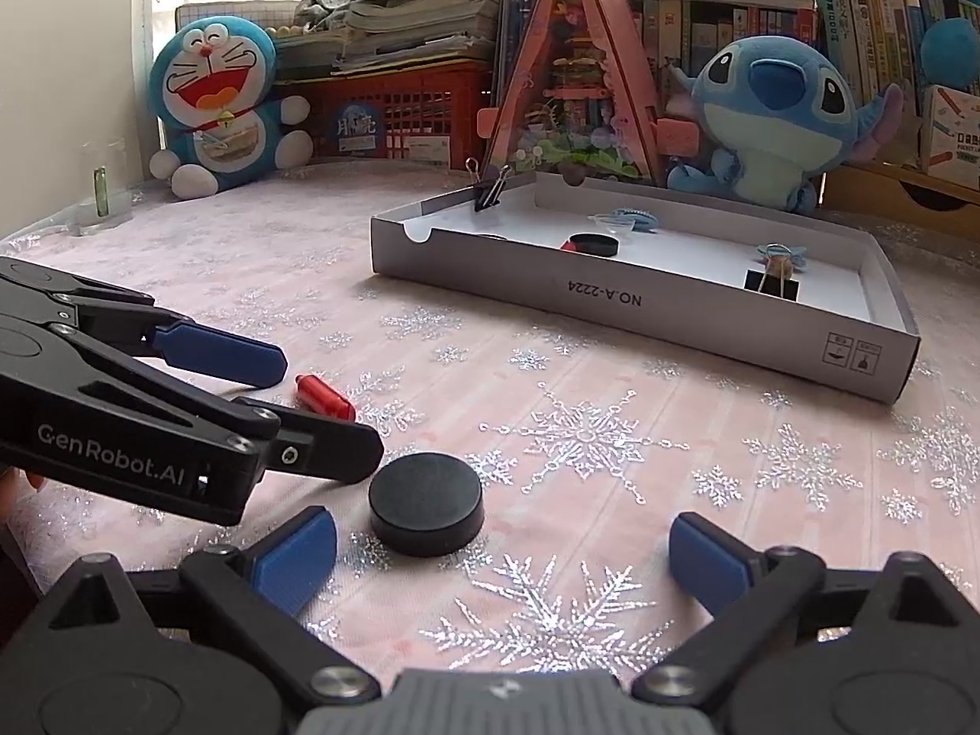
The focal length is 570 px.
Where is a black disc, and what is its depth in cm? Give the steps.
Location: (427, 503)
Edges: (370, 508), (483, 501)
Size in the image = √((483 − 370)² + (508 − 501)²) = 113 px
Actual size ≈ 3.2 cm
Depth = focal length × actual size / size in the image = 570 × 3.2 / 113 = 16.1 cm
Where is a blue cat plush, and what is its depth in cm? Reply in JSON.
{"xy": [217, 106], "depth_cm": 59.0}
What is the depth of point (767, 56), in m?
0.373
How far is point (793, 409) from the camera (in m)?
0.218
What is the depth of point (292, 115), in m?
0.665
